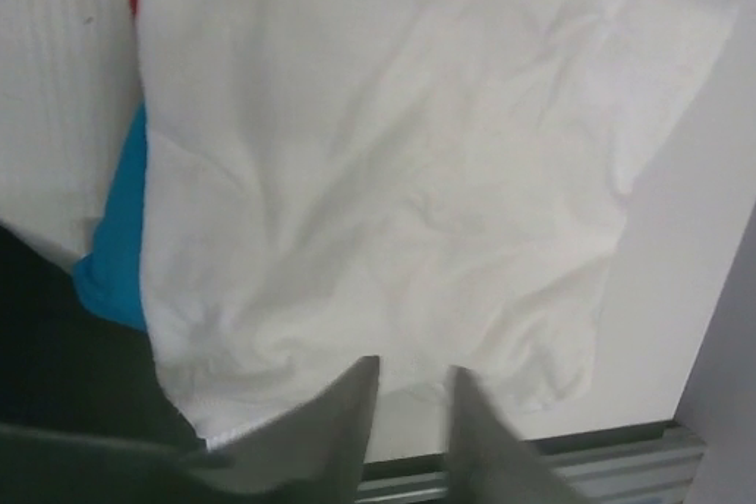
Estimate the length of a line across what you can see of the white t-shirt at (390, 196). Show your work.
Physical size ≈ 20.4 cm
Endpoints: (145, 196), (626, 196)
Size in the image = 626 - 145 = 481 px
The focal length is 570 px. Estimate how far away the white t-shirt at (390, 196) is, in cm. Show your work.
Distance = focal length * physical size / size in the image = 570 * 20.4 / 481 = 24.2 cm
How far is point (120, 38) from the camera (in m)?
0.237
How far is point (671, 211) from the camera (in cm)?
39.5
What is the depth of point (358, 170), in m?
0.215
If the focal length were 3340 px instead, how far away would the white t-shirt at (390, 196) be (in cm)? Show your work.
Distance = focal length * physical size / size in the image = 3340 * 20.4 / 481 = 141.7 cm
